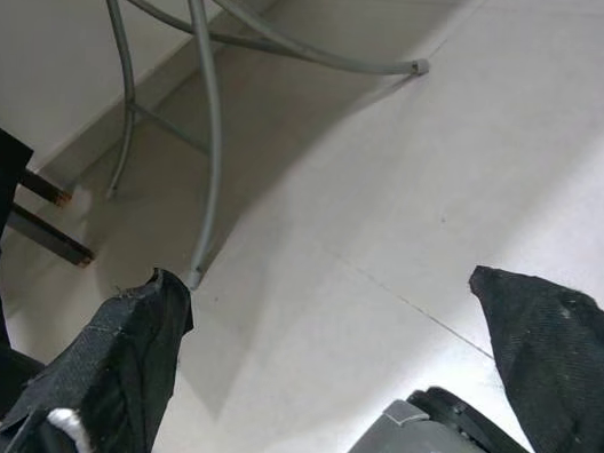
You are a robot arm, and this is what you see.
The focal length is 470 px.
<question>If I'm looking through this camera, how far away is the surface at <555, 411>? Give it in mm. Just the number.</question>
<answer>74</answer>
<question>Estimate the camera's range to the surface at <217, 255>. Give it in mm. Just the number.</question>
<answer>843</answer>
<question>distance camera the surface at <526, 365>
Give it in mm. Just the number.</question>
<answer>81</answer>
